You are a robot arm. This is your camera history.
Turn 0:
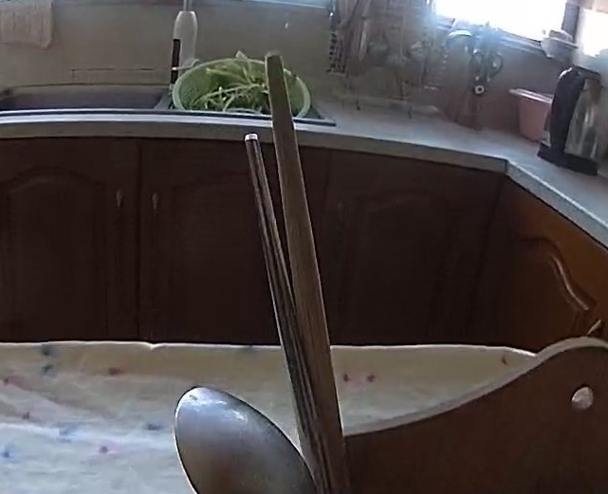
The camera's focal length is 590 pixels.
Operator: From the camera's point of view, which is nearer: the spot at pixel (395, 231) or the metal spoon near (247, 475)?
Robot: The metal spoon near (247, 475).
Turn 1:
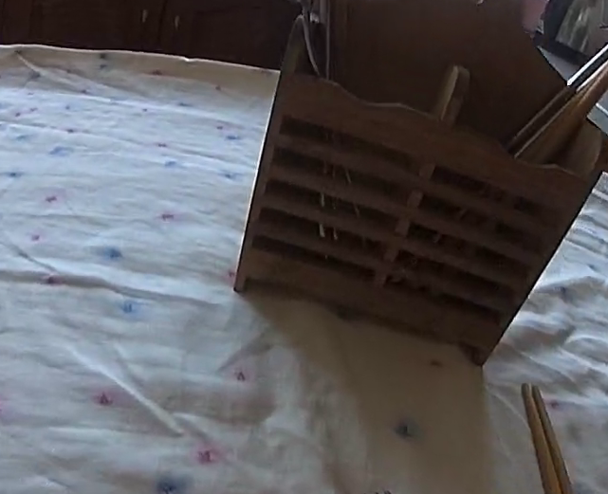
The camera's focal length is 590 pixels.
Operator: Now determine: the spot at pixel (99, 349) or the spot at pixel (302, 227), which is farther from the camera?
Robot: The spot at pixel (302, 227).
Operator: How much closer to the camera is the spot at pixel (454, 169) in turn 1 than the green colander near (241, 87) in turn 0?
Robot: 3.5 feet.
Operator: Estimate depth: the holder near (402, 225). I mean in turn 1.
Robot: 0.9 feet.
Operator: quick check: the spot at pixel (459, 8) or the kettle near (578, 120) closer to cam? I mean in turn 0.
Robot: The kettle near (578, 120).
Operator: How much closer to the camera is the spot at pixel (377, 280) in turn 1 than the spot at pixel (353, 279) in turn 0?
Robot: 3.1 feet.
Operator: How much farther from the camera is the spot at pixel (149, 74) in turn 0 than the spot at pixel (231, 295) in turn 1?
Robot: 3.9 feet.
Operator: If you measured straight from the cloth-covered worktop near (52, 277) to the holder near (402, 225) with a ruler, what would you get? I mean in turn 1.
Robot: 0.6 feet.
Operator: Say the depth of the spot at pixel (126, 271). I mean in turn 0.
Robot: 3.7 feet.
